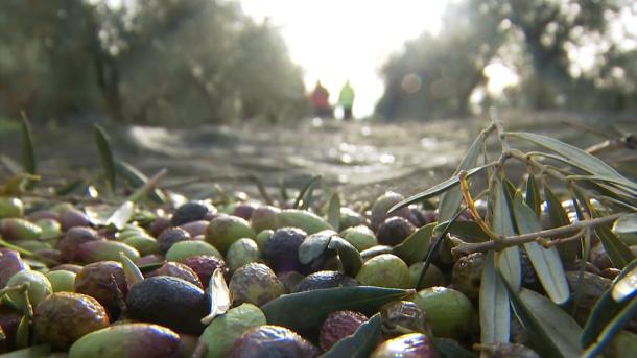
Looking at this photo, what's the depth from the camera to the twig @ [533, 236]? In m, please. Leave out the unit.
0.269
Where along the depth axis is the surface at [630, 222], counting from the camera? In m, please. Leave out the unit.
0.275
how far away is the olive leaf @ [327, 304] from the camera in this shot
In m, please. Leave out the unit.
0.274
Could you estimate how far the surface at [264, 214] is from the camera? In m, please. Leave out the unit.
0.376
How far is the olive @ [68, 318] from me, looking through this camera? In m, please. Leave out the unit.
0.276
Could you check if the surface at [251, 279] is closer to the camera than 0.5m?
yep
